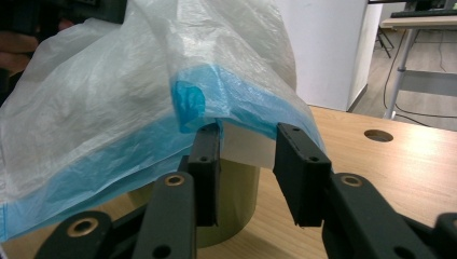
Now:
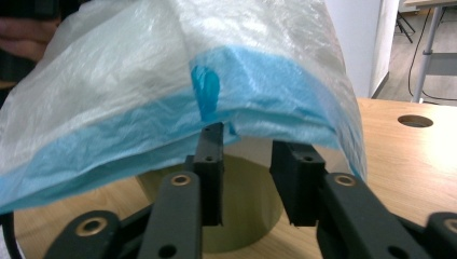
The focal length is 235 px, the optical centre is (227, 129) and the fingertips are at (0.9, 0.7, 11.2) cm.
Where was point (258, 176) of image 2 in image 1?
[233, 179]
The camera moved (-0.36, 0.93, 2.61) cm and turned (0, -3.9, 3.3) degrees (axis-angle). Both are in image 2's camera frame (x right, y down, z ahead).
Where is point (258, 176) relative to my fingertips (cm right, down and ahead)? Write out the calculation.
Match in image 1: (233, 179)
Lens distortion: small
Corrected for the turn = (233, 179) rotated by (0, 3.9, -3.3) degrees = (252, 178)
Parallax in x = 252 - 258 = -6 px, too small to triangulate
Depth ≈ 21.0 cm
Right of the camera = (x - centre x) · depth / focal length = (258 - 227) · 21.0 / 235 = 2.8 cm
Down from the camera = (y - centre y) · depth / focal length = (176 - 129) · 21.0 / 235 = 4.2 cm
From the fingertips = (right, down, depth) - fingertips = (2.8, 4.2, 21.0) - (0.9, 0.7, 11.2) = (1.9, 3.5, 9.8) cm
Between the fingers? no
